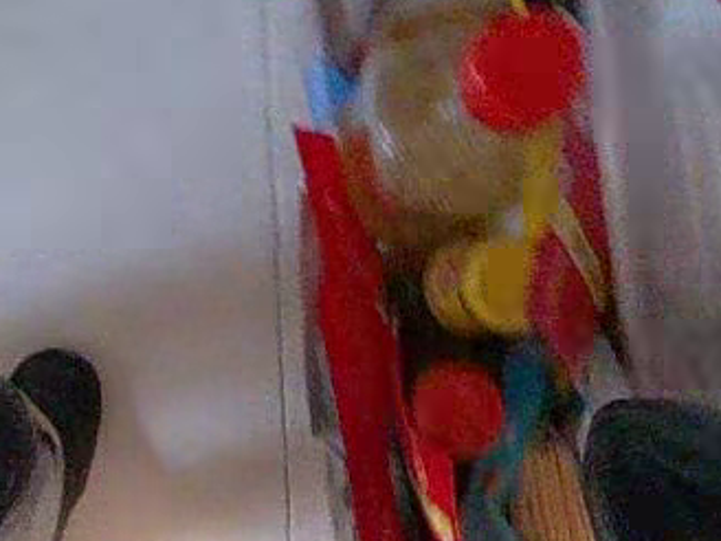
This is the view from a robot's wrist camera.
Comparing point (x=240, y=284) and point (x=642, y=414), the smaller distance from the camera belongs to point (x=642, y=414).
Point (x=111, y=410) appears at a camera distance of 63.0 centimeters.
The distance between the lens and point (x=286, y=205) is 65.0 centimeters.
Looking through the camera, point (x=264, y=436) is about 64.6 centimeters away.
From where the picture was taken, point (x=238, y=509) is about 64.3 centimeters away.
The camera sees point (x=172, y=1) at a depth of 64.3 centimeters.
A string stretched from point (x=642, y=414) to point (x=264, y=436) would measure 56.7 centimeters.
